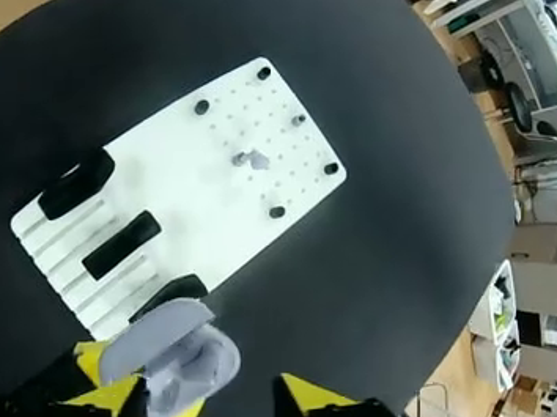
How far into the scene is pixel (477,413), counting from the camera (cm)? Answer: 162.5 centimetres
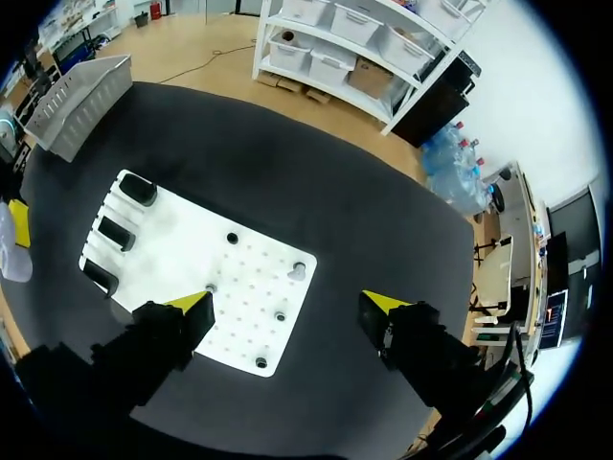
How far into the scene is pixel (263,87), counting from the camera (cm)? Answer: 129.7 centimetres
